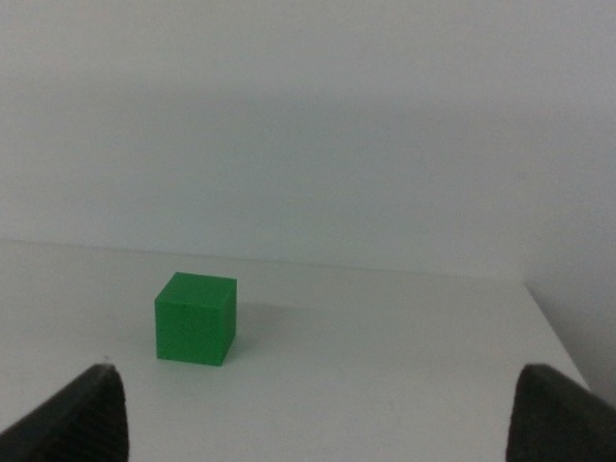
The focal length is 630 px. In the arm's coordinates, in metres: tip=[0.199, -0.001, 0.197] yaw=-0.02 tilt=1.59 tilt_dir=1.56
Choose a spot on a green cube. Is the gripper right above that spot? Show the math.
Green cube: pixel (195, 317)
Where the gripper would land: below the image
Gap right in the image ~ -0.068 m
Gap up in the image ~ 0.322 m
Image right, in the arm's axes = (cos(yaw), sin(yaw)) = (cos(-0.02), sin(-0.02)) = (1.000, -0.020)
Image up, in the arm's axes = (-sin(yaw), cos(yaw)) = (0.020, 1.000)
Move = gap right * image right + gap up * image up = -0.068 * (1.000, -0.020) + 0.322 * (0.020, 1.000) = (-0.062, 0.323) m
Target = tip + move = (0.199, -0.001) + (-0.062, 0.323) = (0.137, 0.322) m
Length of the move = sqrt((-0.062)**2 + 0.323**2) = 0.329 m
Lined up (within 0.02 m)? 0.329 >= 0.02, so no
